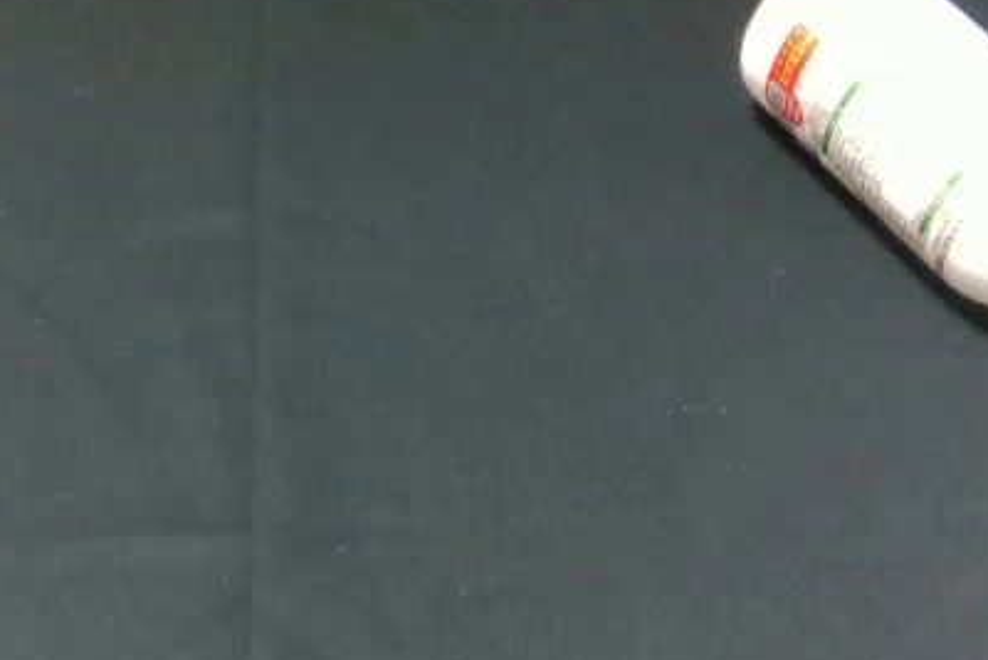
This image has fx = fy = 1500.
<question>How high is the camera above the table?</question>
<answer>354 mm.</answer>
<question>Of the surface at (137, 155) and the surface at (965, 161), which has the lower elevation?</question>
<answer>The surface at (137, 155).</answer>
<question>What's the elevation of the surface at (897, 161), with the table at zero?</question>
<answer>33 mm.</answer>
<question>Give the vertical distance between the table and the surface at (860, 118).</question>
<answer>35 mm.</answer>
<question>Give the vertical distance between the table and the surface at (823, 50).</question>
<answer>41 mm.</answer>
